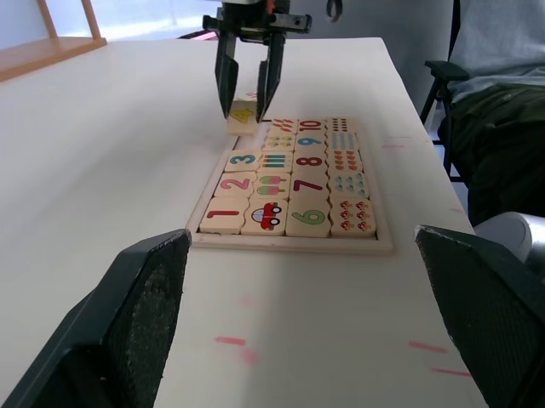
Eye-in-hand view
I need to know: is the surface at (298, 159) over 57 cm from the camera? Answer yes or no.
No.
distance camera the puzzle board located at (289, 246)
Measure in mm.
Around 205 mm.
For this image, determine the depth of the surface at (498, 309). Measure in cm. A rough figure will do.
Around 7 cm.
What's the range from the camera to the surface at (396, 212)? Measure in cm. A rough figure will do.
Around 23 cm.
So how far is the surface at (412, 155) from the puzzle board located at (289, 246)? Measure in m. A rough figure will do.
Around 0.16 m.
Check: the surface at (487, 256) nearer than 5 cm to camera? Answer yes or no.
No.
